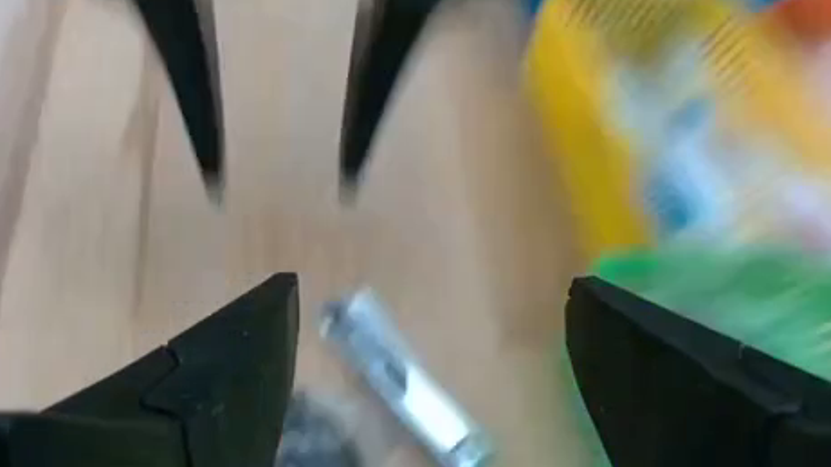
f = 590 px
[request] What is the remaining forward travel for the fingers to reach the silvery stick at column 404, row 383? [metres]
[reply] 0.082
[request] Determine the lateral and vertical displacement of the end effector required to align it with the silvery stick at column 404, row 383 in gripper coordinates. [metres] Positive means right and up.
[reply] (0.001, -0.085)
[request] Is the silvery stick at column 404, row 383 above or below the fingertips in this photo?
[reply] below
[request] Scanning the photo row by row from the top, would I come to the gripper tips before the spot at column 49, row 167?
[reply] no
